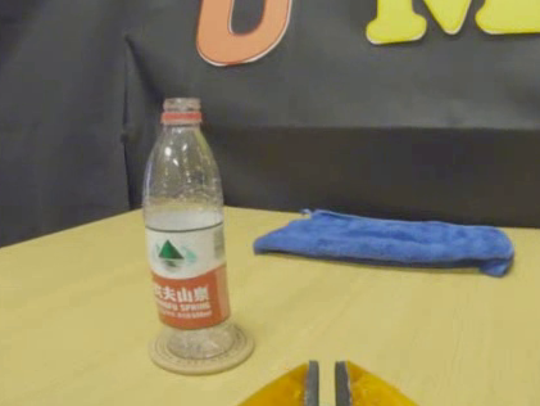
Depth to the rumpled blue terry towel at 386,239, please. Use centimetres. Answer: 52.4 centimetres
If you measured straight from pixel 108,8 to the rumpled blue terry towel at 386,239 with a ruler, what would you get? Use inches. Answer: 45.1 inches
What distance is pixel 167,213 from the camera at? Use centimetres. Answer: 28.0 centimetres
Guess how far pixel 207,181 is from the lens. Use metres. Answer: 0.286 metres
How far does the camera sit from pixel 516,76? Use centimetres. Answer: 52.0 centimetres
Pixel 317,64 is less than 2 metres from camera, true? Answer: yes
